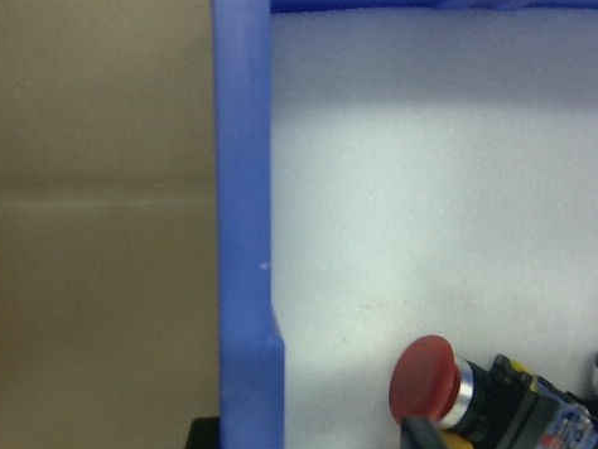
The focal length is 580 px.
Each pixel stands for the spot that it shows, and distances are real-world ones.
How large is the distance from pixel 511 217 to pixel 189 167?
0.125m

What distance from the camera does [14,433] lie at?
20.9 cm

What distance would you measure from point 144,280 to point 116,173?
0.130 ft

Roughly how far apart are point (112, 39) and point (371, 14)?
90mm

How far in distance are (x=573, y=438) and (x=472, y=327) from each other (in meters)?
0.052

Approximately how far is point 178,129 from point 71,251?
0.188ft

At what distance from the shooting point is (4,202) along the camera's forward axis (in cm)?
19.6

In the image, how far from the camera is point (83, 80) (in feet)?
0.636

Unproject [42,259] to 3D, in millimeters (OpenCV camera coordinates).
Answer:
(-90, 12, 201)

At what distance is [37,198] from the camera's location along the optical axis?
0.647ft

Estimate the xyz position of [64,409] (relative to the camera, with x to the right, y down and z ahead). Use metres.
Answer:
(-0.087, 0.068, 0.210)

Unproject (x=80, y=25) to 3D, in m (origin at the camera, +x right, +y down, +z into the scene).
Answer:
(-0.072, -0.066, 0.191)

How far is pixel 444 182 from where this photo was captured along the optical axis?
225 mm

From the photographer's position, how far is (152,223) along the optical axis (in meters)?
0.206

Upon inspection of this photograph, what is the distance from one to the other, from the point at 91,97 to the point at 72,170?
0.026m

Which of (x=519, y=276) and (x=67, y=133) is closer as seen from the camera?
(x=67, y=133)

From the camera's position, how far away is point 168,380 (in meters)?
0.216

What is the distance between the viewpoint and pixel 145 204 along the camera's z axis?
20.4 cm

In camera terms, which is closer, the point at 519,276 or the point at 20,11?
the point at 20,11

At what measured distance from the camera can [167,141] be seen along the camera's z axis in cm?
20.2
